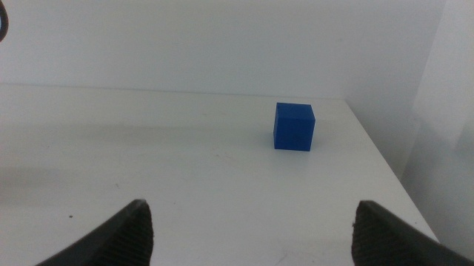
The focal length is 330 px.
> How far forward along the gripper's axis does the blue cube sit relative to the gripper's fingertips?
approximately 32.8 centimetres
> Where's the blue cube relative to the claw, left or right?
right
